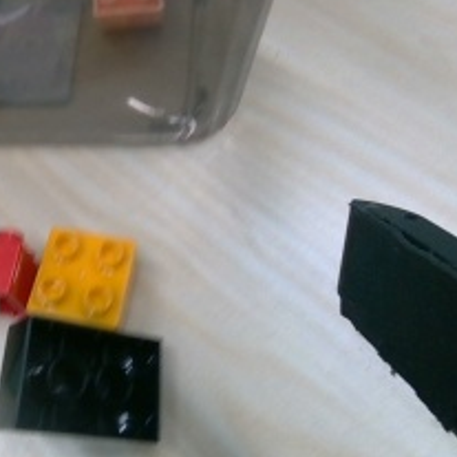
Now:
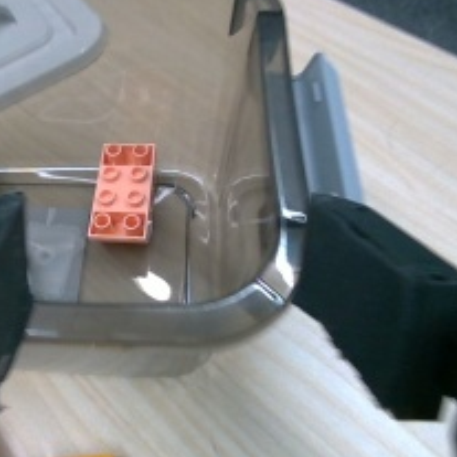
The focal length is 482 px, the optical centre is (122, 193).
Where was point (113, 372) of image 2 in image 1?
[114, 149]
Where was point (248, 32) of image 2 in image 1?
out of view
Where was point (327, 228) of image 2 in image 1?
on the gripper
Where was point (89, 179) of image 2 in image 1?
out of view
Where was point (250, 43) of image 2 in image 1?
out of view
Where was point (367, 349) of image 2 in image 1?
on the gripper
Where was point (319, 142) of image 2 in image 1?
out of view
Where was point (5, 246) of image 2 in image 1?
on the gripper
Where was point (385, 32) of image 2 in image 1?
out of view
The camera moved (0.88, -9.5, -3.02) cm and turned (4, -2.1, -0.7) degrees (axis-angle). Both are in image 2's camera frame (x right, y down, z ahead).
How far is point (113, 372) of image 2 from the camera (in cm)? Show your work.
Same point in image 1: (114, 149)
Lens distortion: small
With the camera's turn undone = (114, 149) rotated by (-4, 2.1, 0.7) degrees = (132, 183)
Parallax in y = 183 - 372 = -189 px
Pixels from centre = 183 - 193 = -10 px
Depth = (focal length · move down - pixels from centre · move ahead) / parallax = (482 · (-9.5) - (-10) · (-3.02)) / (-189) = (-4579 - 30.2) / (-189) = -4609.2 / (-189) = 24.4 cm
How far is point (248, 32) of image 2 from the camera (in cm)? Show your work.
Same point in image 1: out of view, so can't triangulate
Depth by eye ≈ 19.9 cm
